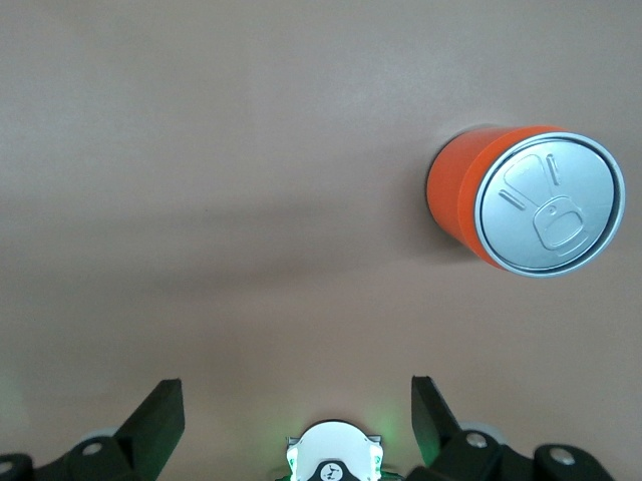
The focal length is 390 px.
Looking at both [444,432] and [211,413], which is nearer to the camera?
[444,432]

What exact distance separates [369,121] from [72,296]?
0.599 m

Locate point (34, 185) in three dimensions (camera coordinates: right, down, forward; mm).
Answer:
(-480, -93, 638)

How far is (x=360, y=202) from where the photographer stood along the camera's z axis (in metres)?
0.630

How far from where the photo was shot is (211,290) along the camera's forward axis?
0.678 meters

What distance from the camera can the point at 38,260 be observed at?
2.207 ft

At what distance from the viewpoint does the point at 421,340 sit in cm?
69.0

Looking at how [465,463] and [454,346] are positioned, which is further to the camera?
[454,346]

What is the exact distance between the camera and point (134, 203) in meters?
0.641

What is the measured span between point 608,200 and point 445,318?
0.328 metres

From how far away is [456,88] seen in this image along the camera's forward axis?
57.9 centimetres

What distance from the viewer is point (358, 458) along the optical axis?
0.707 metres

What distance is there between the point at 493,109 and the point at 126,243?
0.631 m

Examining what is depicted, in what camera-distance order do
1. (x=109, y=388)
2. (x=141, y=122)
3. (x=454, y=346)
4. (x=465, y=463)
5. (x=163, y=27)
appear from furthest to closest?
1. (x=109, y=388)
2. (x=454, y=346)
3. (x=141, y=122)
4. (x=163, y=27)
5. (x=465, y=463)

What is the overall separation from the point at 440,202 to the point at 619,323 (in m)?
0.417

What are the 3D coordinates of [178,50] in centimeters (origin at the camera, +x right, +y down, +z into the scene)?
(-21.8, -28.7, 57.7)

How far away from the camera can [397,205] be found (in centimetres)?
62.9
